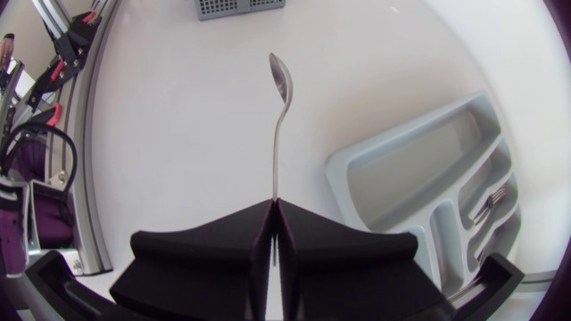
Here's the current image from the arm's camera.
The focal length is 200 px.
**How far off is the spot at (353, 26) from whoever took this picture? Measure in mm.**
~277 millimeters

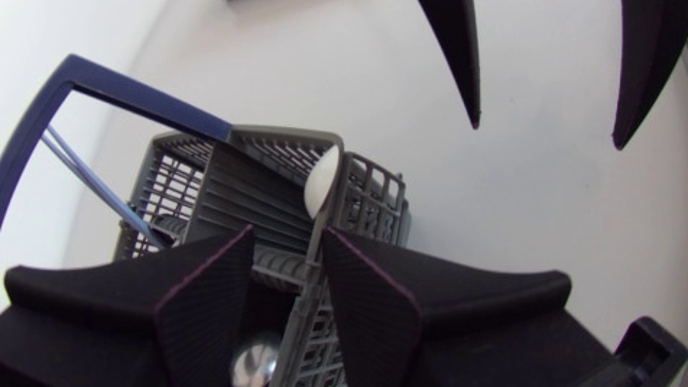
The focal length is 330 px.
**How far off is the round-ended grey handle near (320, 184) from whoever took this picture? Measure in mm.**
~125 millimeters

